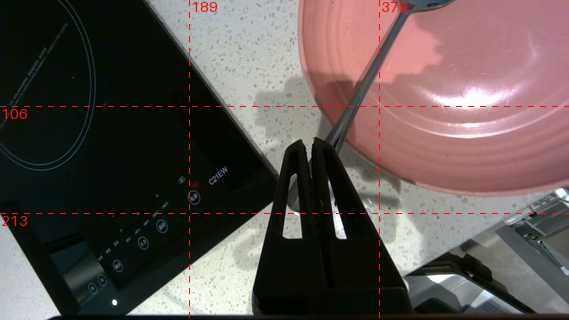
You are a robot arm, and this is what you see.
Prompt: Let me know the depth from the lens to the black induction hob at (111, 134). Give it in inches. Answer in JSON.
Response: {"value_in": 11.3}

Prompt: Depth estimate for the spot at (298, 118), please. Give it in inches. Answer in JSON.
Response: {"value_in": 8.7}

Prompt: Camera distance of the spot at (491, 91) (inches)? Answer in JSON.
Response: {"value_in": 6.7}

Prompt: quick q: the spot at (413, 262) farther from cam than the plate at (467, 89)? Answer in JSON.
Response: {"value": true}

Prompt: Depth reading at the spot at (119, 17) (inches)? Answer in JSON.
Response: {"value_in": 10.6}

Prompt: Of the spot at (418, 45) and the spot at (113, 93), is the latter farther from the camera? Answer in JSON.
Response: {"value": true}

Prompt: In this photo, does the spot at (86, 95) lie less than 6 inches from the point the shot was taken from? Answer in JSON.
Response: {"value": false}

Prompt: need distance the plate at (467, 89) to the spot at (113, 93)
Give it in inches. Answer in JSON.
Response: {"value_in": 11.8}

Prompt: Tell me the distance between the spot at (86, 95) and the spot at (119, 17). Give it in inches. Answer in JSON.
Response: {"value_in": 3.4}

